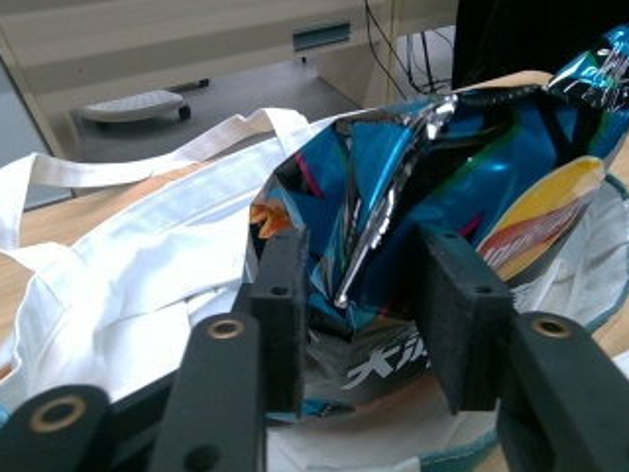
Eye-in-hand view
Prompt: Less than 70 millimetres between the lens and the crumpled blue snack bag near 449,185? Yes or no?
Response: No

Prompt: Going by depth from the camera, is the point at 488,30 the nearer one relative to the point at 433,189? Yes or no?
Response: No

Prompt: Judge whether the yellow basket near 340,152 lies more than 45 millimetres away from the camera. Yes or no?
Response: I can't answer that: there isn't a yellow basket in the photo.

